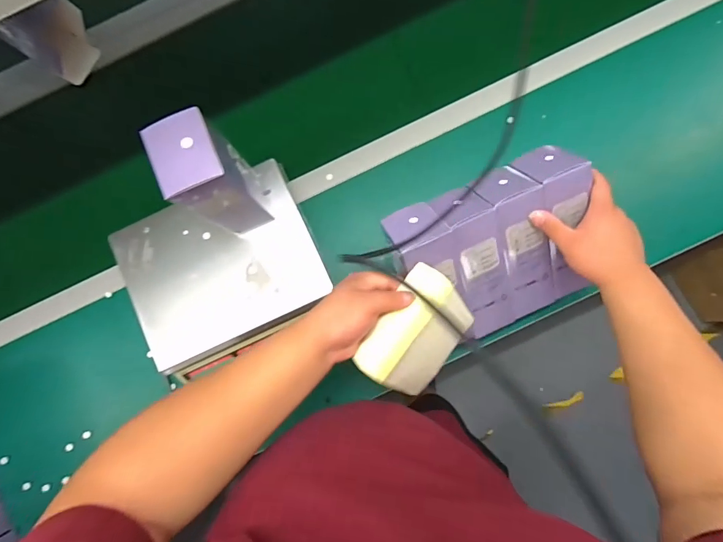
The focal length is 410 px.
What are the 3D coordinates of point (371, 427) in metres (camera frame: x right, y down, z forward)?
(0.011, 0.173, 0.457)

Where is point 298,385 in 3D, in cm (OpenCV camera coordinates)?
(-6.4, 11.5, 41.5)

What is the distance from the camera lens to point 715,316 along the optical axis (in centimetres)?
120.2

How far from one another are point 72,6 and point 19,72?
163 mm

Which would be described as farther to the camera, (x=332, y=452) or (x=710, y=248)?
(x=710, y=248)

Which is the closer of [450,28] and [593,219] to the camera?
[593,219]

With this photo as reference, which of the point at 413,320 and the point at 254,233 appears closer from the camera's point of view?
the point at 413,320

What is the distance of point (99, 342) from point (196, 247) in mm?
293

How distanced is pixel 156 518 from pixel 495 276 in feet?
1.470

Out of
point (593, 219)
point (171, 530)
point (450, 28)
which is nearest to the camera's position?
point (171, 530)

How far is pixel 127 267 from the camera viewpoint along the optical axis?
0.607 metres

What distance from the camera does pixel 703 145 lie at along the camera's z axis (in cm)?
73.5

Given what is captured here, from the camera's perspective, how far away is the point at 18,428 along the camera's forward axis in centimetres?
69.2

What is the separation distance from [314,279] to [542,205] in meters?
0.318

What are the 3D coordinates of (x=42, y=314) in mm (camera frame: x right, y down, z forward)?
(-545, 75, 705)

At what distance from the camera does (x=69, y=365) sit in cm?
71.4

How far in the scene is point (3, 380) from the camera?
0.696m

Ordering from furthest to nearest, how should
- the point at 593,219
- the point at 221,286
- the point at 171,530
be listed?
the point at 221,286 → the point at 593,219 → the point at 171,530

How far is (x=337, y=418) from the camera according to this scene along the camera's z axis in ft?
1.555

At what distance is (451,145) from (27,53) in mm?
776

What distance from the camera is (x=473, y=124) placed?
0.706m

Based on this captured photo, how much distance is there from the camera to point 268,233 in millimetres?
602

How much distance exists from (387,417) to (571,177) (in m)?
0.356
